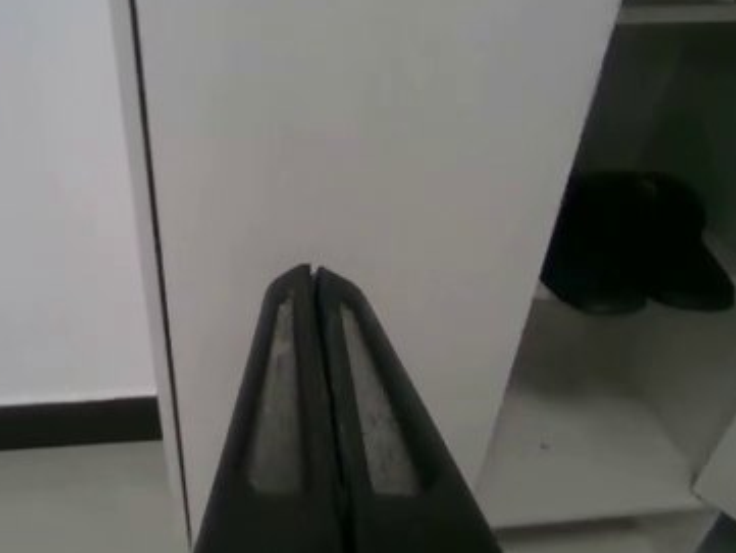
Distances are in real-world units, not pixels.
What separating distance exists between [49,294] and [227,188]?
43.6 centimetres

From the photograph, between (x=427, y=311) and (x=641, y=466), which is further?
(x=641, y=466)

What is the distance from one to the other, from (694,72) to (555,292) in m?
0.291

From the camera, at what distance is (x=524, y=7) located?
0.359 metres

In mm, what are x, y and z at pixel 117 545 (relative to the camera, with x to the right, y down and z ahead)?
(-285, 307, 712)

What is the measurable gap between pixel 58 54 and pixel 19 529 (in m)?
0.527

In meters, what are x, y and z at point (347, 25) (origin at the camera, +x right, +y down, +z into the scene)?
(-0.012, -0.121, 0.336)

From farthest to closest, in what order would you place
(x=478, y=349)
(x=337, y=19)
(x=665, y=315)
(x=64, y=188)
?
(x=665, y=315)
(x=64, y=188)
(x=478, y=349)
(x=337, y=19)

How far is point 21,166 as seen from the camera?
0.614m

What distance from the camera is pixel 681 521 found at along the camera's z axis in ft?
2.433

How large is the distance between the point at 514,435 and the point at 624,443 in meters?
0.113

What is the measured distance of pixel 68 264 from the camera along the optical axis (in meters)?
0.681

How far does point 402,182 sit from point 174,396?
203 millimetres

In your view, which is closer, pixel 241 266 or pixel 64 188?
pixel 241 266

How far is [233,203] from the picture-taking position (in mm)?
367

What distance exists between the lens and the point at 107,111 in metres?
0.606

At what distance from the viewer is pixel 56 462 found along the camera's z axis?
781 mm

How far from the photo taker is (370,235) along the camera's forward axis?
40.8 centimetres

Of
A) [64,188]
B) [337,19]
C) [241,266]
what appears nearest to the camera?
[337,19]

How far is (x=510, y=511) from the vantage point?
660mm

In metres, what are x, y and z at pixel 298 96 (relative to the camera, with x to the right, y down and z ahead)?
(-0.037, -0.091, 0.347)

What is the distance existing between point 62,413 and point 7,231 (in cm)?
25.1

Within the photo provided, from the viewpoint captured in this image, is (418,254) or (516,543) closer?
(418,254)
